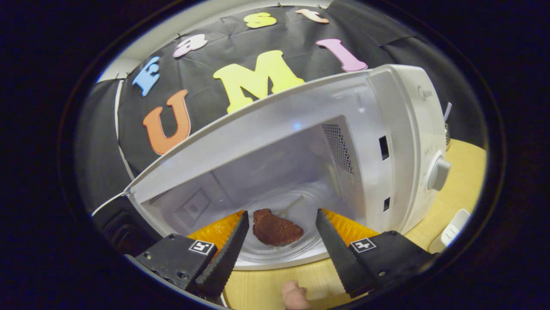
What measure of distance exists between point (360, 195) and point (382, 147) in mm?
61

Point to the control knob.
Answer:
(438,173)

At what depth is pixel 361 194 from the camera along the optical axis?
11.7 cm

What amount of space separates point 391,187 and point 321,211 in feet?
0.275

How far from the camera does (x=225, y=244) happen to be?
0.255 ft

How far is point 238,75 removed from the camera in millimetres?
493

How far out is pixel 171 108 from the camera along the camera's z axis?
477mm

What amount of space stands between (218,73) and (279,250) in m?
0.731

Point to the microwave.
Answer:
(399, 141)

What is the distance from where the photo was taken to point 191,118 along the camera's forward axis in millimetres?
503

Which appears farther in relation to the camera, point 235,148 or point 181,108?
point 181,108

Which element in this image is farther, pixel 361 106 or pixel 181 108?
pixel 181 108

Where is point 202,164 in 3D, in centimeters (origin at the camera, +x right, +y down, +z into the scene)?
(-5.9, 0.6, 9.9)

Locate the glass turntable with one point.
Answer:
(300, 206)

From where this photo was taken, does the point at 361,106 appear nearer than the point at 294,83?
Yes

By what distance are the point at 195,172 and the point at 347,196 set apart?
0.186m

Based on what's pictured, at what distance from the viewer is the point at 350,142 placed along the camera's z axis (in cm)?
10.1

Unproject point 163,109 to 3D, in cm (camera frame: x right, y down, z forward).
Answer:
(-55.4, -27.0, 46.5)

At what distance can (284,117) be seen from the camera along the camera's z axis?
91 mm

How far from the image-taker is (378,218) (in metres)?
0.121
